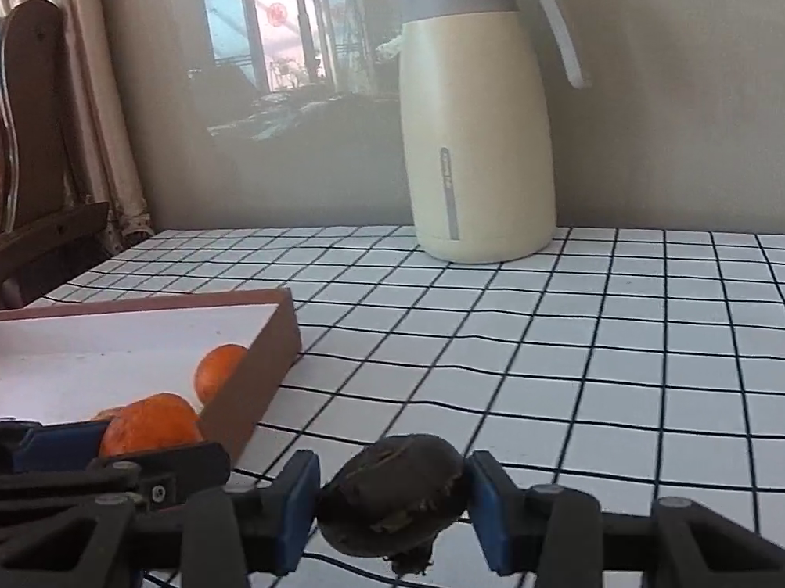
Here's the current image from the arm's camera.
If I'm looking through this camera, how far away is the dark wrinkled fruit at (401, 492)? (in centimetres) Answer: Estimated at 12.5 centimetres.
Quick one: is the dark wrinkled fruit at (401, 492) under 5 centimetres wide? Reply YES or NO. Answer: YES
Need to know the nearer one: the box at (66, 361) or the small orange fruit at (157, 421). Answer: The small orange fruit, I think.
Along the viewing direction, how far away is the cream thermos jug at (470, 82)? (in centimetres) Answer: It's roughly 43.9 centimetres from the lens.
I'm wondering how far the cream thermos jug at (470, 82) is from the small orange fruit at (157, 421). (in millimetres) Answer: Best guess: 371 millimetres.
